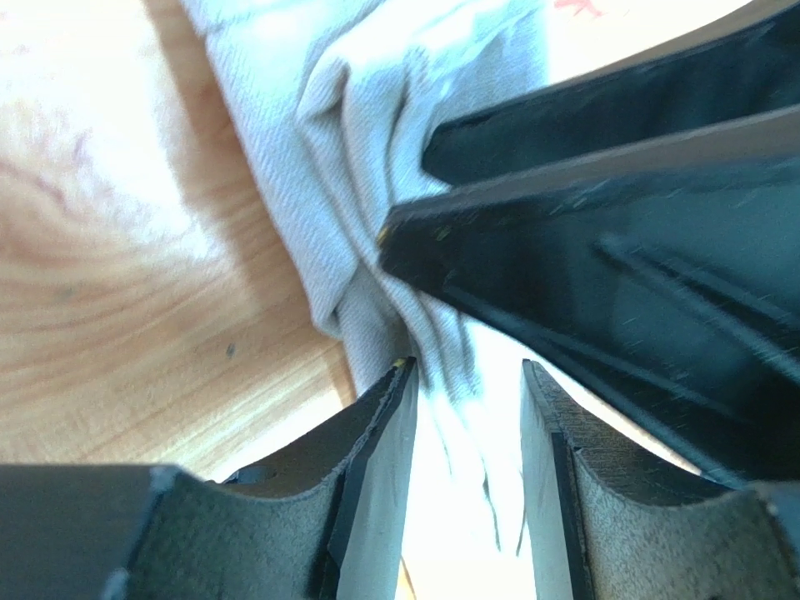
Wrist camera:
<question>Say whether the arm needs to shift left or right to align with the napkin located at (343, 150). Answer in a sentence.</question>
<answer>The lateral correction needed for the napkin located at (343, 150) is to the left.</answer>
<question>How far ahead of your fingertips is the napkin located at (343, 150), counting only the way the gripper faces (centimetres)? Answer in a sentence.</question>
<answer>The approach-axis offset between the TCP and the napkin located at (343, 150) is 2.5 cm.</answer>
